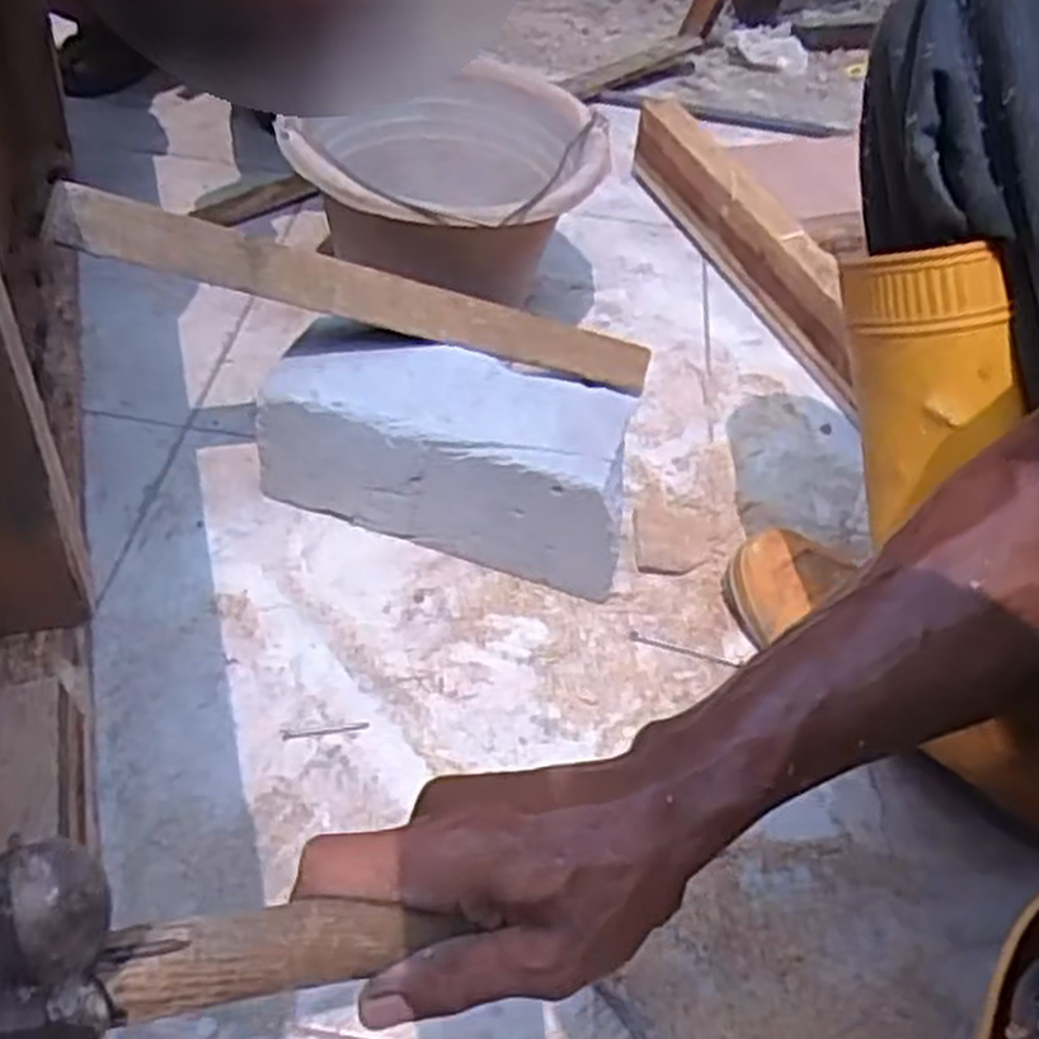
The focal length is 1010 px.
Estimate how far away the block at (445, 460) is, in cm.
69.4
